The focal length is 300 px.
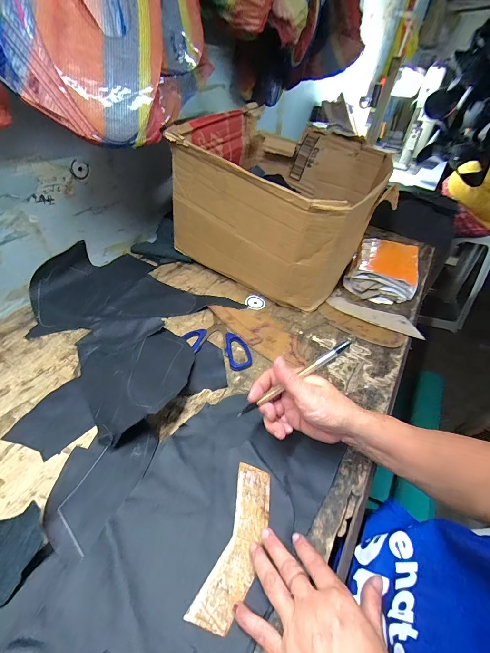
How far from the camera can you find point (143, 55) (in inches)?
15.84

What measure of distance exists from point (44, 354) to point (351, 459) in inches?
18.42

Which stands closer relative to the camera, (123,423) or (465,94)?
(123,423)

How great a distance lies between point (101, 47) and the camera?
36.1cm

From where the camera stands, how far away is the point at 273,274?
53.9 cm

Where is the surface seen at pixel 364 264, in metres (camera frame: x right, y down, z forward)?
(0.260, -0.134, 0.651)

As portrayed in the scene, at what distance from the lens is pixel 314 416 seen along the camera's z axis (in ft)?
0.971

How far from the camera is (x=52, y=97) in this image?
0.346m

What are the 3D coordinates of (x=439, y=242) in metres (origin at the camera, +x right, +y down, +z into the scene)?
(0.596, -0.258, 0.917)

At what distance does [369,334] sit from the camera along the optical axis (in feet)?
1.818

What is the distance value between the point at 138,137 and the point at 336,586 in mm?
569

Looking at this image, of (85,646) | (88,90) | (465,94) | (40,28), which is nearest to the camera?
(85,646)

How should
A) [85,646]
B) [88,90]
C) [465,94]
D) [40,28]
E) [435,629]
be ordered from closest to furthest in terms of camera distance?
[435,629]
[85,646]
[40,28]
[88,90]
[465,94]

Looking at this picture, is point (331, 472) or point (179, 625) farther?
point (331, 472)

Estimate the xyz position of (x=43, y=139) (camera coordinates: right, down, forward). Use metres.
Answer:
(-0.319, -0.297, 0.476)

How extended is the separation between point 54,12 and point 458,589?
64.6 centimetres

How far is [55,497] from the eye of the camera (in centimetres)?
31.9

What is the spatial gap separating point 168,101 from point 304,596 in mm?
694

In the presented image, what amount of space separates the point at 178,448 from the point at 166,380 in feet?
0.276

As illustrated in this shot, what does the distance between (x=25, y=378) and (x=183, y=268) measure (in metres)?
0.360

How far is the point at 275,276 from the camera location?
541mm

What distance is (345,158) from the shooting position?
2.359 feet
